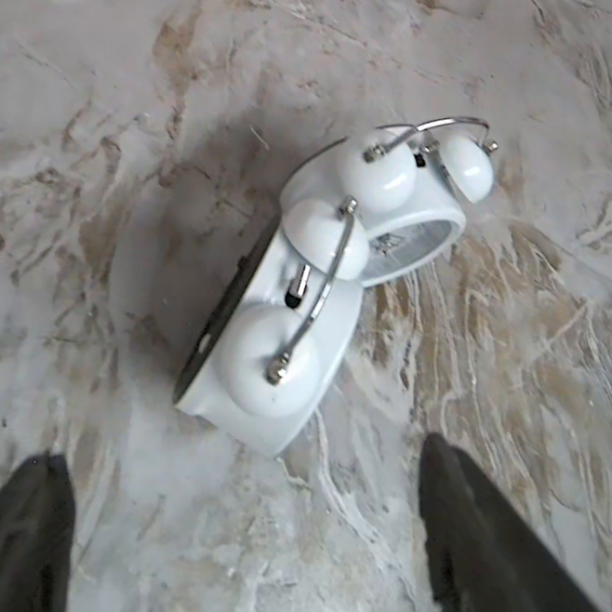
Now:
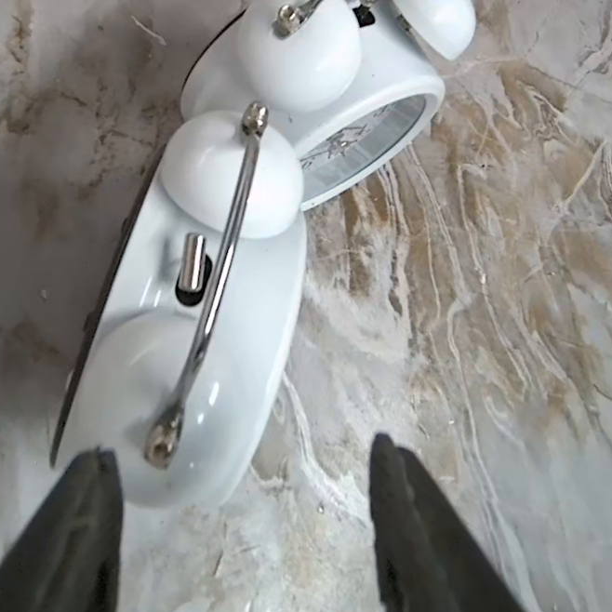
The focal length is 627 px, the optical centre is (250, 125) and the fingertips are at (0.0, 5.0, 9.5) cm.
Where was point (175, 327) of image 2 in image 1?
[287, 315]
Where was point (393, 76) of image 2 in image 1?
[431, 204]
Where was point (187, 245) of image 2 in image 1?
[298, 271]
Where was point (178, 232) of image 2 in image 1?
[292, 262]
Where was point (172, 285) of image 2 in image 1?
[284, 292]
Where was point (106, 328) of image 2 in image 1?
[243, 306]
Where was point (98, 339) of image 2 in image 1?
[236, 315]
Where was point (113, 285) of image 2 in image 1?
[248, 284]
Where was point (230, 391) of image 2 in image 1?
[312, 367]
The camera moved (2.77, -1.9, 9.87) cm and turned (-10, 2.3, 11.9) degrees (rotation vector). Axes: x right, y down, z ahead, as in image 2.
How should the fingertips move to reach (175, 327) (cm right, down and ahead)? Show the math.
Match in image 1: (287, 315)
Lens distortion: small
With the camera's turn undone = (287, 315) rotated by (10, -2.3, -11.9) degrees = (287, 192)
Parallax in y = 192 − 327 = -135 px
Pixels from centre = 192 − 125 = 67 px
Depth = (focal length × move down − pixels from centre × move ahead) ÷ parallax = (627 × (-1.9) − 67 × 9.87) ÷ (-135) = (-1191.3 − 661.29) ÷ (-135) = -1852.59 ÷ (-135) = 13.7 cm
Right of the camera ≈ -1.6 cm
Down from the camera ≈ 4.1 cm
Offset = (right, down, depth) − fingertips = (-1.6, 4.1, 13.7) − (0.0, 5.0, 9.5) = (-1.6, -0.9, 4.2) cm
If I closed now, would that point be between the fingertips? no
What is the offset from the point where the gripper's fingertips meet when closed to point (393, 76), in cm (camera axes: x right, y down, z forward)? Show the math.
Match in image 1: (431, 204)
Lens distortion: small, but non-square pixels can throw off triangulation
Depth ≈ 18.4 cm
Right of the camera = (x − centre x) × depth ÷ focal length = (393 − 250) × 18.4 ÷ 627 = 4.2 cm
Down from the camera = (y − centre y) × depth ÷ focal length = (76 − 125) × 18.4 ÷ 627 = -1.4 cm
Offset = (right, down, depth) − fingertips = (4.2, -1.4, 18.4) − (0.0, 5.0, 9.5) = (4.2, -6.4, 8.9) cm
If I closed now, would that point be between the fingertips? no
